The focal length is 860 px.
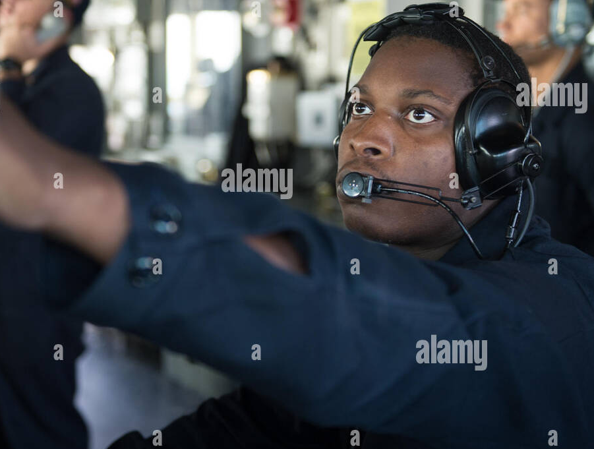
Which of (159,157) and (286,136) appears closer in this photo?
(286,136)

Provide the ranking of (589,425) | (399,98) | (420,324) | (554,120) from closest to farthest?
1. (420,324)
2. (589,425)
3. (399,98)
4. (554,120)

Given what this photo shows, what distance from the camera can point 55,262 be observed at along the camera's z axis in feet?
1.67

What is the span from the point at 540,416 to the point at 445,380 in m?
0.14

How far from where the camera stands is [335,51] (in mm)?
5483

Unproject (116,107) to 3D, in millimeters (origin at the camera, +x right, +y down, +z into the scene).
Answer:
(-1786, -1161, 8371)

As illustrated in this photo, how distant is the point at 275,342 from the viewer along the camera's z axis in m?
0.55

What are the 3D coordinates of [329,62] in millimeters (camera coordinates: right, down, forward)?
(213, -1053, 5553)

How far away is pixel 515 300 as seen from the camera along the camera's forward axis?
0.74 m

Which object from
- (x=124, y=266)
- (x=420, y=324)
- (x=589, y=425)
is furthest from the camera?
(x=589, y=425)

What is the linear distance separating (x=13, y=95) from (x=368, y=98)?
5.98 ft

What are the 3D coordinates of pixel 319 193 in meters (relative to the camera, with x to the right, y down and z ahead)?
(0.12, -0.17, 4.58)

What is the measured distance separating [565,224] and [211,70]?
4.90 metres

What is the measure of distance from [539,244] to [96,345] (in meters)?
4.58

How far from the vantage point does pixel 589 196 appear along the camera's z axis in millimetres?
2415

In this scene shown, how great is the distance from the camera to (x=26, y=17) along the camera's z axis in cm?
283

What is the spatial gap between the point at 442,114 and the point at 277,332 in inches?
24.3

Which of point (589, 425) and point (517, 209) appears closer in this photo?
point (589, 425)

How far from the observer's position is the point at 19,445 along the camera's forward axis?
2507 mm

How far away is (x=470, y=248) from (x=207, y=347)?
0.61 m

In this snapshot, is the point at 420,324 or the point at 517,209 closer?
the point at 420,324

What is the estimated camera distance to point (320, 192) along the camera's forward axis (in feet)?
14.9

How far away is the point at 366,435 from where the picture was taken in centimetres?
106
